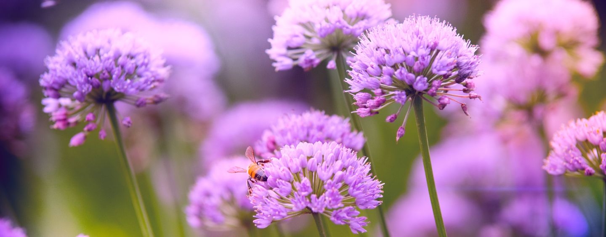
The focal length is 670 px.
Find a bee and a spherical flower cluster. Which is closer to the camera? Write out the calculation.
Bee: pixel (252, 170), depth: about 22.6 cm
Spherical flower cluster: pixel (412, 66), depth: about 20.3 cm
Depths: 20.3 < 22.6
Closer: spherical flower cluster
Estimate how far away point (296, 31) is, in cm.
23.5
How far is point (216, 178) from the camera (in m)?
0.271
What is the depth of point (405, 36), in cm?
20.4
